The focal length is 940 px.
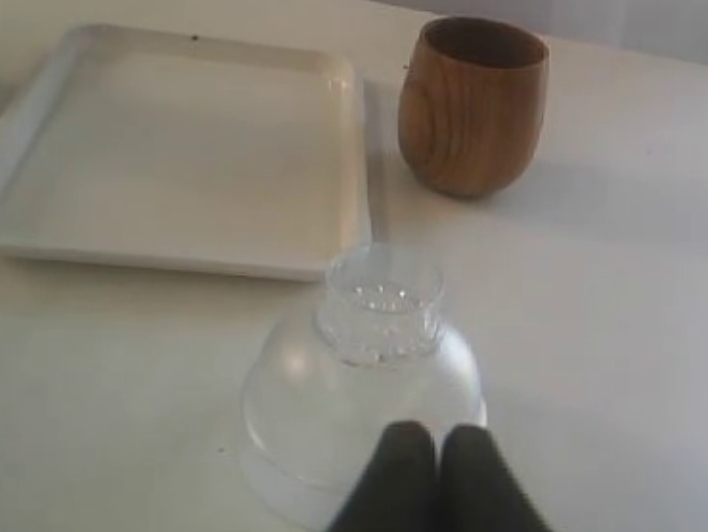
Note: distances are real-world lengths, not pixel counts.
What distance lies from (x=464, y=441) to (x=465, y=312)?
30.9 centimetres

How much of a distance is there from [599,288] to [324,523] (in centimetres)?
19.9

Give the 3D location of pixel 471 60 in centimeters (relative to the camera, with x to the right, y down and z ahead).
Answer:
(6.4, -11.2, 50.8)

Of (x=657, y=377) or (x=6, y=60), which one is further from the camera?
(x=6, y=60)

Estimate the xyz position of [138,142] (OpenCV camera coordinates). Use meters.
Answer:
(-0.112, -0.065, 0.508)

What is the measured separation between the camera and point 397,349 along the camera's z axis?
0.309 m

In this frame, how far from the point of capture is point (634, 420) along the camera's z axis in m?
0.372

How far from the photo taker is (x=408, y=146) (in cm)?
49.7

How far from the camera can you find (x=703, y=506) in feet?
1.108

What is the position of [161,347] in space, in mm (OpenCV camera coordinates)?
(-76, 32, 382)

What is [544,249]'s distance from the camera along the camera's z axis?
1.541 ft

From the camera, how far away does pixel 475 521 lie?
0.091m

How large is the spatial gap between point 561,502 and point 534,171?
24.9cm

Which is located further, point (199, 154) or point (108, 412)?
point (199, 154)

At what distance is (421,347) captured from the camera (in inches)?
12.29

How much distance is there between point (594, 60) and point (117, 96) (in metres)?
0.347

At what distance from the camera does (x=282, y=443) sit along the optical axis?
0.320 m

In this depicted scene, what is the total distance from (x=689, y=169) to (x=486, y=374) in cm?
24.9

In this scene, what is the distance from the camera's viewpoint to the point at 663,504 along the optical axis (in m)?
0.337

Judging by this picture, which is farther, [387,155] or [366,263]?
[387,155]

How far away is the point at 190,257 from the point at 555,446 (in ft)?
0.558
